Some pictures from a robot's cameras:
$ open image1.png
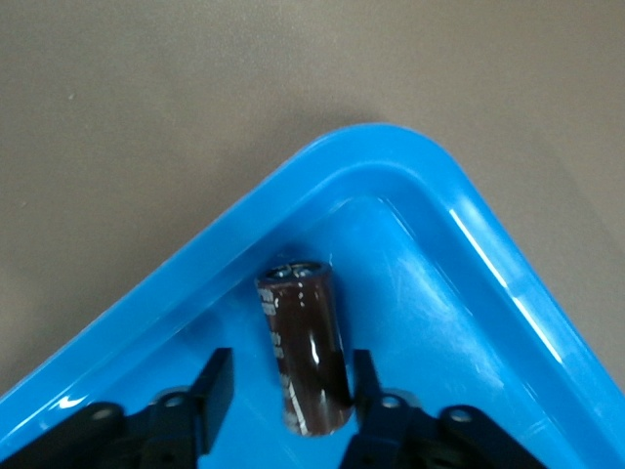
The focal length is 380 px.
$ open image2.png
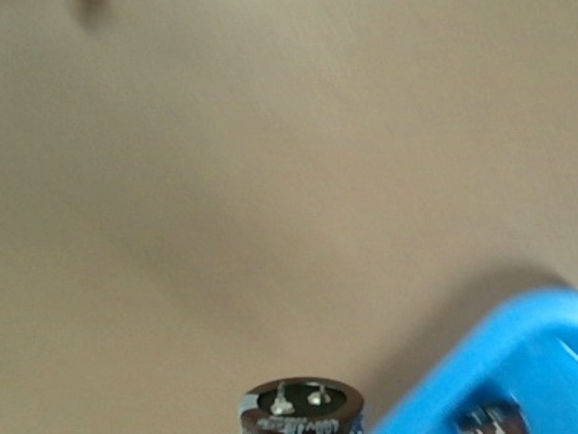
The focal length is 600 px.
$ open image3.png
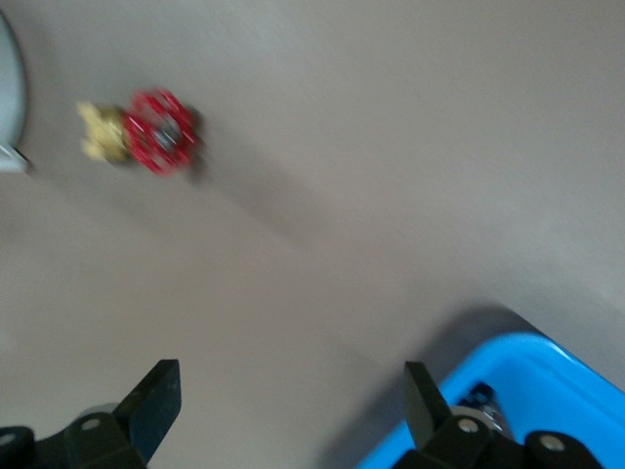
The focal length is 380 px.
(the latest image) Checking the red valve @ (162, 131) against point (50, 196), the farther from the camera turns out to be point (50, 196).
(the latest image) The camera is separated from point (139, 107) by 224 millimeters.
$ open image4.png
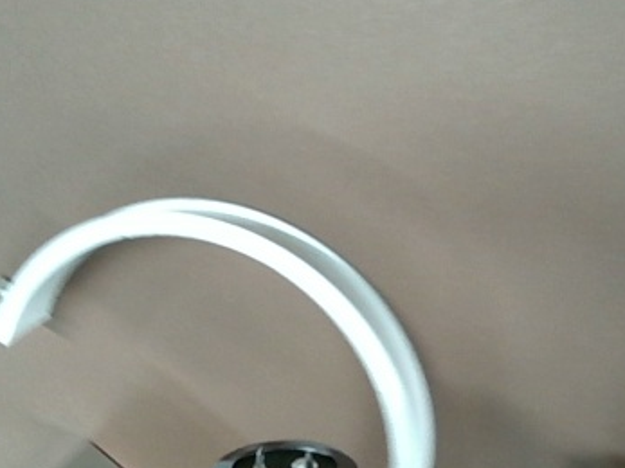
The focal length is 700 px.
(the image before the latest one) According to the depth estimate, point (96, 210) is 290 millimeters from the camera.
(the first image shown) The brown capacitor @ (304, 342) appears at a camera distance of 133 millimeters.
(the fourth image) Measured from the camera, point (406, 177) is 216 millimeters away.
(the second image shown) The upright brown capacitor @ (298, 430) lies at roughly 127 millimeters from the camera.
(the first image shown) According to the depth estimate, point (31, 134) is 154 millimeters from the camera.
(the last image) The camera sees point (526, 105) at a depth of 200 millimeters.
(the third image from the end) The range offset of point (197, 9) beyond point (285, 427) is 158 millimeters.
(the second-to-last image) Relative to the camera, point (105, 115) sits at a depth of 251 millimeters.
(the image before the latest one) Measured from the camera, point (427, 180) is 260 millimeters away.
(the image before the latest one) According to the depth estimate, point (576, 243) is 260 millimeters from the camera.
